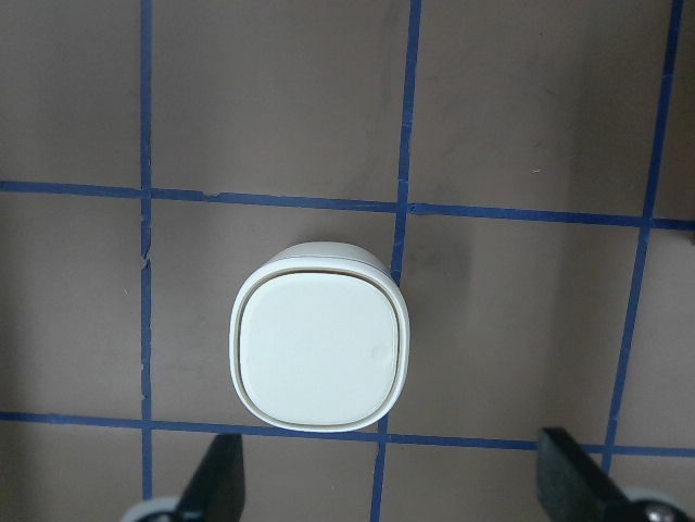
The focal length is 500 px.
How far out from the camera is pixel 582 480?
0.118m

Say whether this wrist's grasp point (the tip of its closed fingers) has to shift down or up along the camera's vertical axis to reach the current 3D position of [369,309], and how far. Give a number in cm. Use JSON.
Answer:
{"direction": "up", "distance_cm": 2.4}

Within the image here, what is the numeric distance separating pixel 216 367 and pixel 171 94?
264 mm

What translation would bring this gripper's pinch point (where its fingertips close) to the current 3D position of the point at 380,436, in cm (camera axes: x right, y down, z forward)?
(1.6, 12.4, 35.7)

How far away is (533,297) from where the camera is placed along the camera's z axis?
1.612 ft

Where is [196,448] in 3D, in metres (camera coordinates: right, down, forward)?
(-0.164, 0.198, 0.521)

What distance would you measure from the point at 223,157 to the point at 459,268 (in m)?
0.247

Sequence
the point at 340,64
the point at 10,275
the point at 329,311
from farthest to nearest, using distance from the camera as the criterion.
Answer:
the point at 10,275 → the point at 340,64 → the point at 329,311

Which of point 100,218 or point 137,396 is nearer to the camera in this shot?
point 100,218

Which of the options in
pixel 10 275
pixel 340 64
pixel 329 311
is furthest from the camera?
pixel 10 275

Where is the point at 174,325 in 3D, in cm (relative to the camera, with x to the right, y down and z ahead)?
(-17.8, 6.7, 49.7)

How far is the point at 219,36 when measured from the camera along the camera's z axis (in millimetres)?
446

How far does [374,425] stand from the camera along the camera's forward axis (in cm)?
51.4

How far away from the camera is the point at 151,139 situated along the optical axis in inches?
18.20

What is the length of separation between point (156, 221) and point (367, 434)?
298 millimetres

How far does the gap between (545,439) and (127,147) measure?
0.444 m

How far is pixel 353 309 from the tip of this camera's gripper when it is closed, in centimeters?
19.3

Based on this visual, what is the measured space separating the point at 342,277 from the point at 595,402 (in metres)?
0.332

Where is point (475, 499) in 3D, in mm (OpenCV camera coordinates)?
(128, 256, 531)

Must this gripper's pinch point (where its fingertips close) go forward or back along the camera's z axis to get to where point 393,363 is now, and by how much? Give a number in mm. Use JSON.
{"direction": "forward", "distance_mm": 199}

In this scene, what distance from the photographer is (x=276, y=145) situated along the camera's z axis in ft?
1.523

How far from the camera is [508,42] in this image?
44.8 cm

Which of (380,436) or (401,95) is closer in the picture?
(401,95)

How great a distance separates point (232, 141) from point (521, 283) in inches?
12.05

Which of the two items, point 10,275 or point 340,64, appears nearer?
point 340,64

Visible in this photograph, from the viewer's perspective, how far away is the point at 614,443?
0.520 metres

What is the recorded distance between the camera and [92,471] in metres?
0.526
